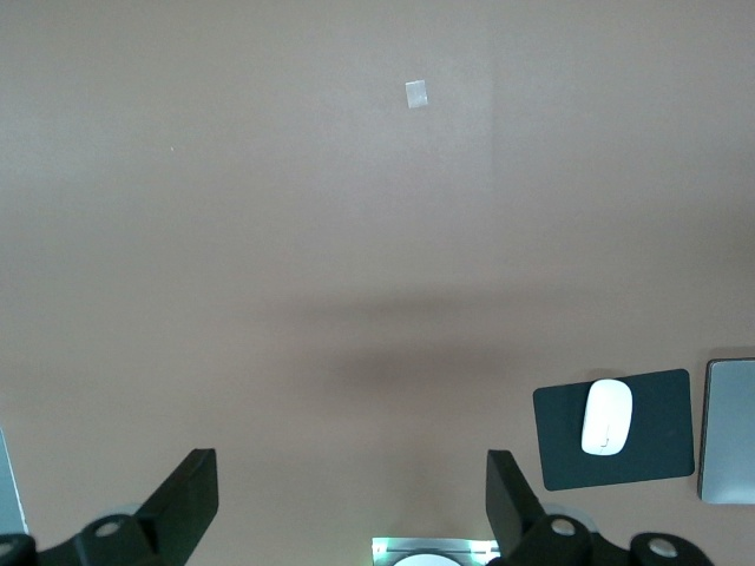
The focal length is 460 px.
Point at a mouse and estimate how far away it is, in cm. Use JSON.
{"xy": [609, 400], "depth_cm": 61.3}
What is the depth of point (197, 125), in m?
0.59
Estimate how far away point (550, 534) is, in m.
0.10
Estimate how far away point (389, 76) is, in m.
0.56
